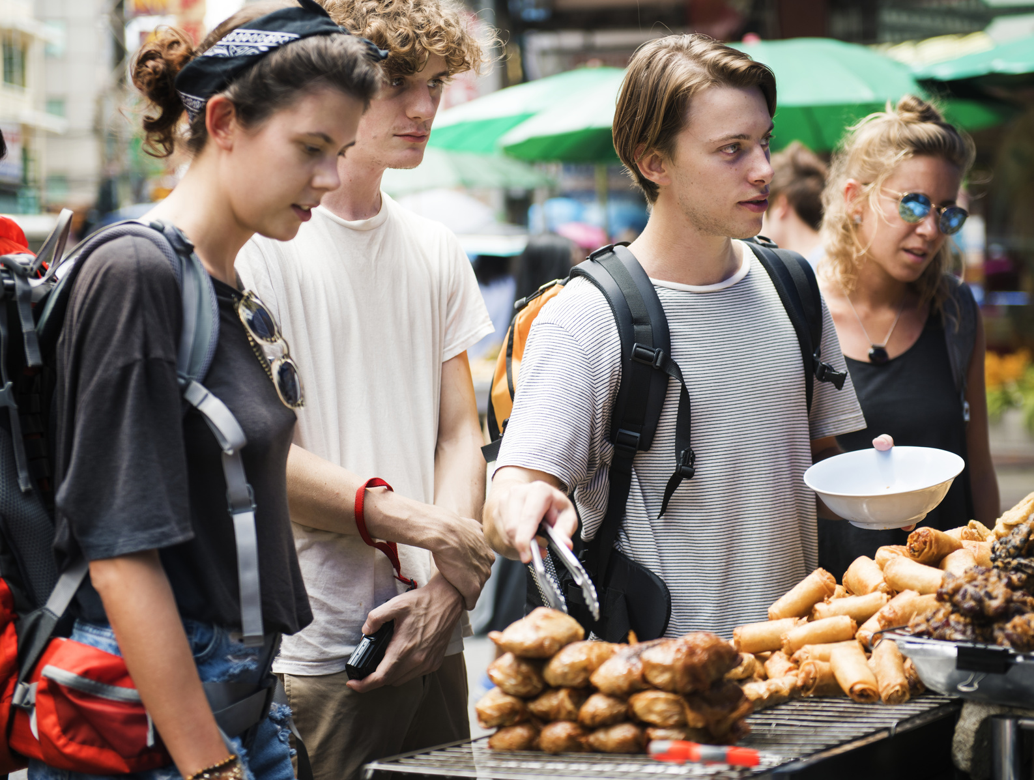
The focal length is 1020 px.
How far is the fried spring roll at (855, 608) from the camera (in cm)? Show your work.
Opposite edges: (812, 615), (886, 603)
True span ≈ 16.9 cm
Span in pixels = sqrt((886 - 812)^2 + (615 - 603)^2) = 75 px
Depth = focal length * true span / span in pixels = 1020 * 16.9 / 75 = 229.8 cm
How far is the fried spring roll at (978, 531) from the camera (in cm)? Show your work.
Opposite edges: (962, 533), (995, 537)
True span ≈ 8.7 cm
Span in pixels = sqrt((995 - 962)^2 + (537 - 533)^2) = 33 px
Depth = focal length * true span / span in pixels = 1020 * 8.7 / 33 = 268.9 cm
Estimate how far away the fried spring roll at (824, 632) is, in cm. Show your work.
Opposite edges: (781, 643), (857, 624)
True span ≈ 16.7 cm
Span in pixels = sqrt((857 - 781)^2 + (643 - 624)^2) = 78 px
Depth = focal length * true span / span in pixels = 1020 * 16.7 / 78 = 218.4 cm
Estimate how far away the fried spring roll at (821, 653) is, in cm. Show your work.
Opposite edges: (793, 653), (859, 647)
True span ≈ 13.6 cm
Span in pixels = sqrt((859 - 793)^2 + (653 - 647)^2) = 66 px
Depth = focal length * true span / span in pixels = 1020 * 13.6 / 66 = 210.2 cm
